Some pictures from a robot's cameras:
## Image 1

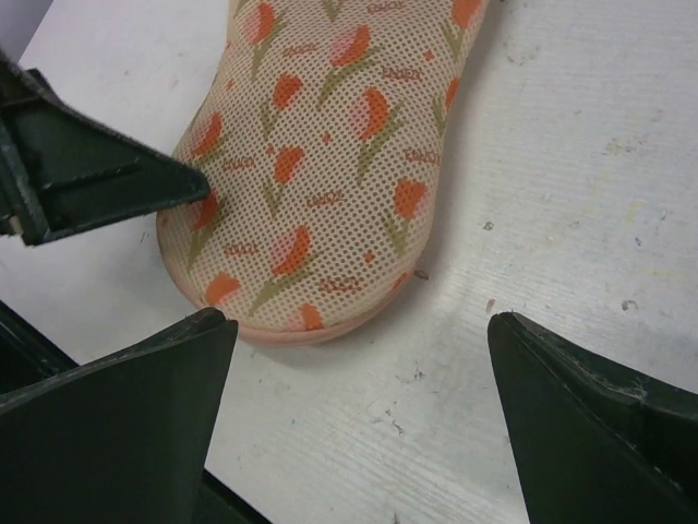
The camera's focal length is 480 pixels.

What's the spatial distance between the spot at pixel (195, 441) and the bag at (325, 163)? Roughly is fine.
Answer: ~17 centimetres.
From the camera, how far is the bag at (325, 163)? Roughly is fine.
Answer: ~26 centimetres.
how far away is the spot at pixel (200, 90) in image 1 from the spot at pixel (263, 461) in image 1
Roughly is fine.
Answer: ~30 centimetres.
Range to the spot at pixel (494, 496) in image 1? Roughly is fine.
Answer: ~21 centimetres.
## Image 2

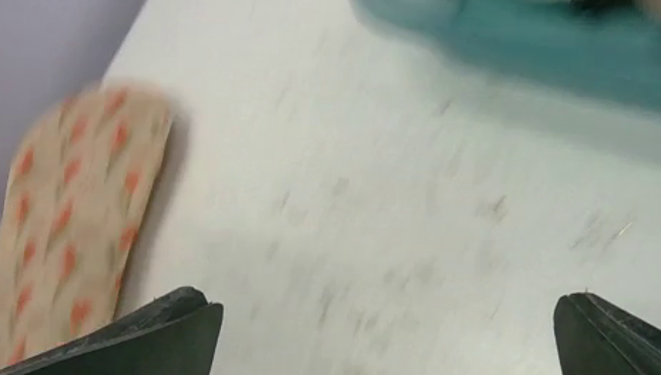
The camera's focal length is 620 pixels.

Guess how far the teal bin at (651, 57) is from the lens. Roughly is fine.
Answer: ~34 centimetres.
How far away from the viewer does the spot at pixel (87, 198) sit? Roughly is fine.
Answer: ~55 centimetres.
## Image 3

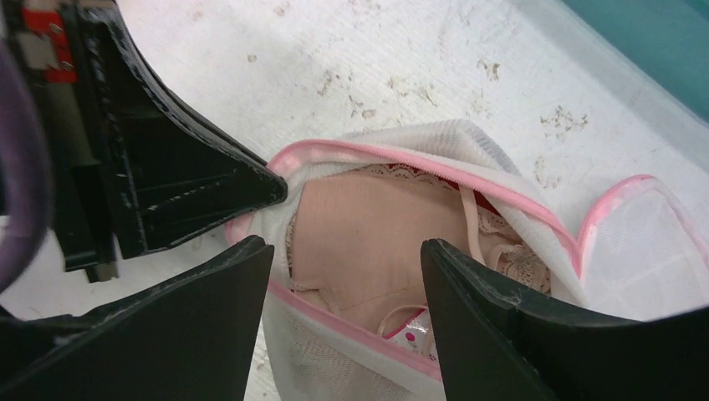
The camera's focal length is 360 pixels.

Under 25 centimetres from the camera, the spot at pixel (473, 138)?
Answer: Yep.
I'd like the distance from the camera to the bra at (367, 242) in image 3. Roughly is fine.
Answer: ~19 centimetres.
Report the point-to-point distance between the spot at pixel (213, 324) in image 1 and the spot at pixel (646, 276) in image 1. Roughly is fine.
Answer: ~19 centimetres.
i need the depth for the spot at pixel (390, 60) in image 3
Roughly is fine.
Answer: ~28 centimetres.
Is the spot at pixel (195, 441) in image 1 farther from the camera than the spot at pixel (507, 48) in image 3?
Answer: Nope.
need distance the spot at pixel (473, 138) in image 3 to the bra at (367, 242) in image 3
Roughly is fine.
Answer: ~7 centimetres.
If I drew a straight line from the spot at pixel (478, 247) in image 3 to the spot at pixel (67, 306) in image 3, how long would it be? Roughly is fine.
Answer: ~26 centimetres.
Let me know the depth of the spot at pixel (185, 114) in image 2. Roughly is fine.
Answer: ~61 centimetres.
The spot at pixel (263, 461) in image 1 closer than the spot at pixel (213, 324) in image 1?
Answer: Nope.
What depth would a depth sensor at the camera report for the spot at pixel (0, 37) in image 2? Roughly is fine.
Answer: ~69 centimetres.
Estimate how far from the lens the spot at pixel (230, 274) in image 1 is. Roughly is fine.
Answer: ~27 centimetres.
